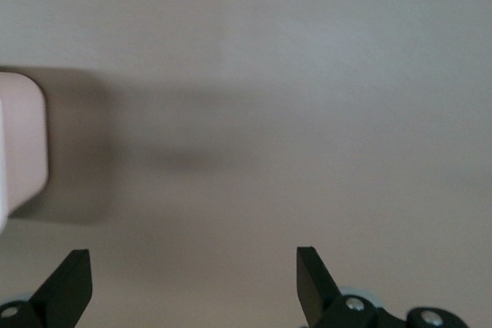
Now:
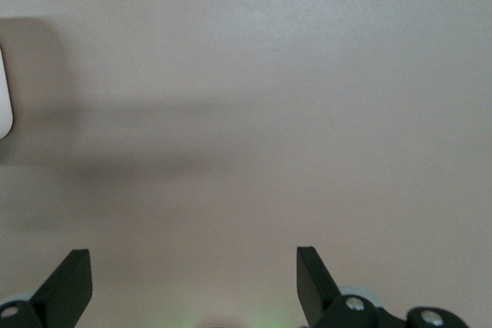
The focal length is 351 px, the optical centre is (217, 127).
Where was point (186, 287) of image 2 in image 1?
out of view
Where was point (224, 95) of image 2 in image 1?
[287, 178]
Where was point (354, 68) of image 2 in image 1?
[444, 166]
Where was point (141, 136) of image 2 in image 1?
[186, 211]
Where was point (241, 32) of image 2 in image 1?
[315, 112]
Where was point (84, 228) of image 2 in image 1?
[110, 299]
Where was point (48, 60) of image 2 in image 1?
[94, 117]
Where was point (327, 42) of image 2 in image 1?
[416, 133]
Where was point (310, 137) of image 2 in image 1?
[381, 237]
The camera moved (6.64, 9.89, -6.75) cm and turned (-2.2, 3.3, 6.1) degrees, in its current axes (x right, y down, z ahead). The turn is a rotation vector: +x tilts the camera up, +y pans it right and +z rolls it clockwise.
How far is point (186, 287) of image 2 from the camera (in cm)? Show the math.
Same point in image 1: out of view, so can't triangulate
Estimated depth ≈ 67.4 cm
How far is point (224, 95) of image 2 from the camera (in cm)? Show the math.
Same point in image 1: (287, 178)
Lens distortion: small
With the camera's turn undone = (287, 178) rotated by (2.2, -3.3, -6.1) degrees = (270, 157)
Shift in y = 157 - 95 = 62 px
Pixels from centre = 157 - 127 = 30 px
Depth = (focal length * move down - pixels from centre * move ahead) / shift = (351 * 9.89 - 30 * (-6.75)) / 62 = (3471.39 - (-202.5)) / 62 = 3673.89 / 62 = 59.3 cm
